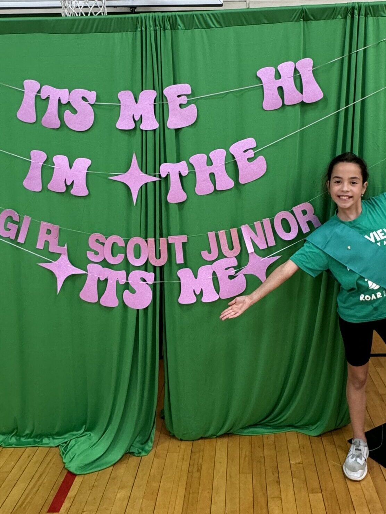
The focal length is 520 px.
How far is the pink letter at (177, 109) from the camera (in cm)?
225.8
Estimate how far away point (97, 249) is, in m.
2.377
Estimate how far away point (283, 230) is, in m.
2.371
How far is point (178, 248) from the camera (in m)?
2.375
